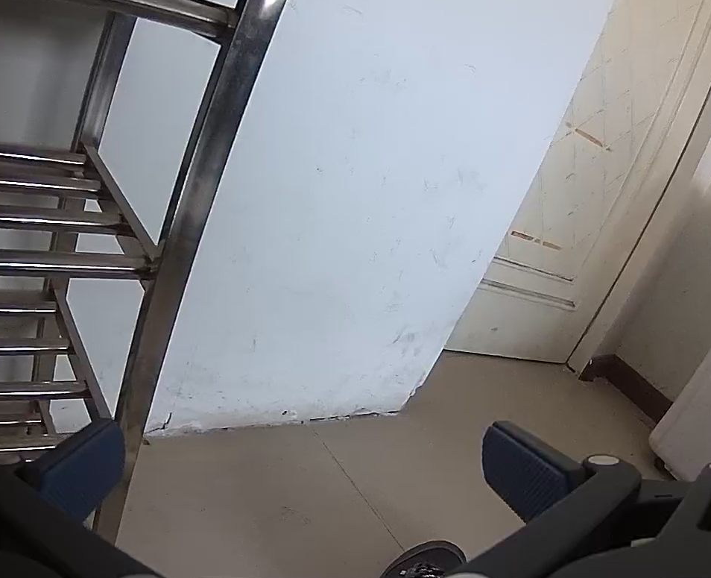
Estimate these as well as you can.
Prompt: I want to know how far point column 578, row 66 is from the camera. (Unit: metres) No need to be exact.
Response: 0.77 metres

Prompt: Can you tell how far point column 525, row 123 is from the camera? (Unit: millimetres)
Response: 775 millimetres

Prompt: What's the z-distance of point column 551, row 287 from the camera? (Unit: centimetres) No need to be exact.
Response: 142 centimetres

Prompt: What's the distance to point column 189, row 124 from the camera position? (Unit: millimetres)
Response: 505 millimetres

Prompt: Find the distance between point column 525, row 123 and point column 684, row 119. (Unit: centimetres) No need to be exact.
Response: 87 centimetres

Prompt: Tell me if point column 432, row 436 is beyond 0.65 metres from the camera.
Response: yes

